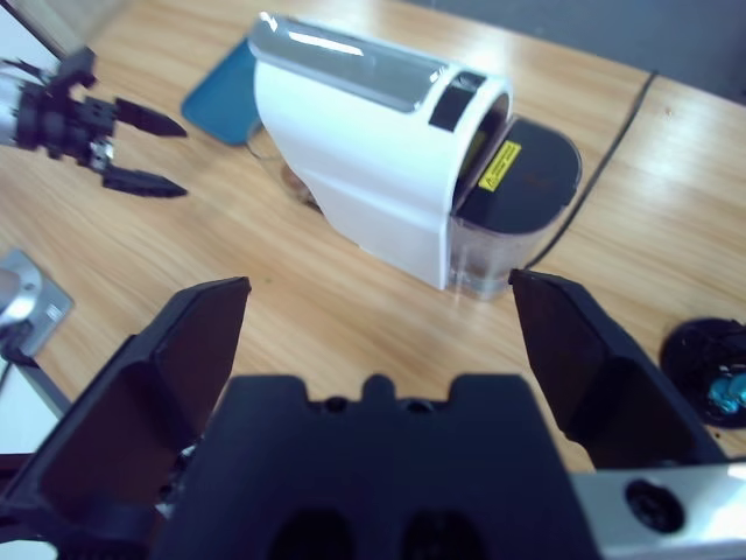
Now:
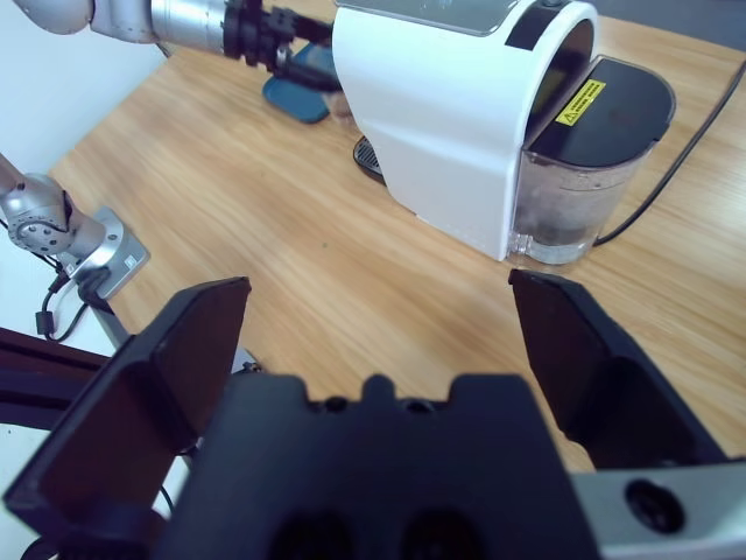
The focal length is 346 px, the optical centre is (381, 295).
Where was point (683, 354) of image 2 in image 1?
hidden
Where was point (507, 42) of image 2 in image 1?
[430, 121]
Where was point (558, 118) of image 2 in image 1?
[481, 182]
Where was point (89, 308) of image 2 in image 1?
[13, 367]
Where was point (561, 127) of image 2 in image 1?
[484, 193]
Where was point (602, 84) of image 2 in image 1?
[517, 147]
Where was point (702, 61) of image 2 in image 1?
[610, 82]
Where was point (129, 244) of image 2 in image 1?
[50, 292]
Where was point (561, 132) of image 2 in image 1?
[484, 198]
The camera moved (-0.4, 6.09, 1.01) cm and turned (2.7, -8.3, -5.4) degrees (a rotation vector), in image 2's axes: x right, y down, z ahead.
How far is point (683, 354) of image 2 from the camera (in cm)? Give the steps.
In image 1: hidden, so can't triangulate
Estimated depth ≈ 31.2 cm
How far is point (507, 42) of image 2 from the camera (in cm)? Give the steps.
In image 1: (430, 121)
Lens distortion: small
Corrected for the turn = (430, 121) rotated by (-2.7, 8.3, 5.4) degrees = (497, 143)
Parallax in y = 143 - 42 = 101 px
Pixels from centre = 143 - 295 = -152 px
Depth = (focal length · move down - pixels from centre · move ahead) / parallax = (346 · 6.09 - (-152) · 1.01) / 101 = (2107.14 - (-153.52)) / 101 = 2260.66 / 101 = 22.4 cm
